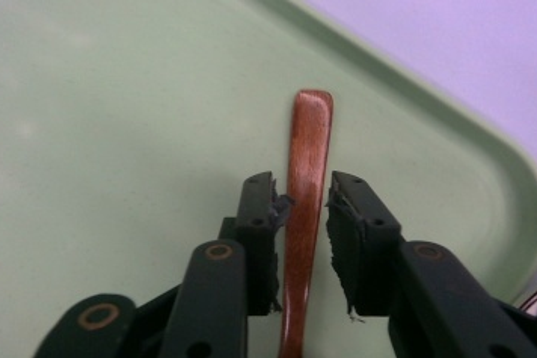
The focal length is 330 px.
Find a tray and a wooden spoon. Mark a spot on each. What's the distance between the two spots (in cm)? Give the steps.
Tray: at (124, 95), depth ≈ 14.5 cm
Wooden spoon: at (312, 101), depth ≈ 13.4 cm
Offset across the image ≈ 8.2 cm
Depth offset = 14.5 - 13.4 = 1.1 cm
Straight-line distance = sqrt(offset across the image^2 + depth offset^2) = sqrt(8.2^2 + 1.1^2) = 8.3 cm
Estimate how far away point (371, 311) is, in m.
0.077
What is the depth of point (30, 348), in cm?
14.6
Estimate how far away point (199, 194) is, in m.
0.141
